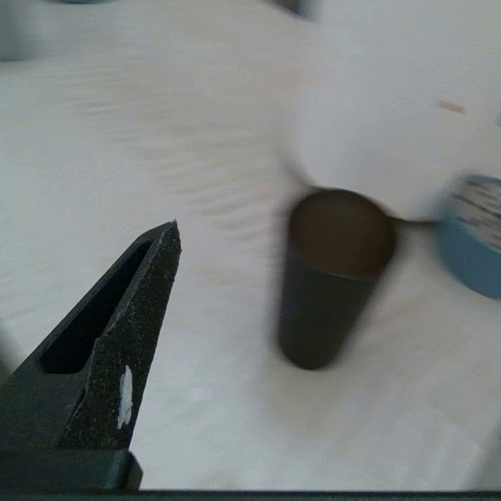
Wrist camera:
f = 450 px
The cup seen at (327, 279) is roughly 59 mm across.
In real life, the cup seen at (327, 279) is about 125 mm long.
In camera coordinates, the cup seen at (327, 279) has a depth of 256 mm.
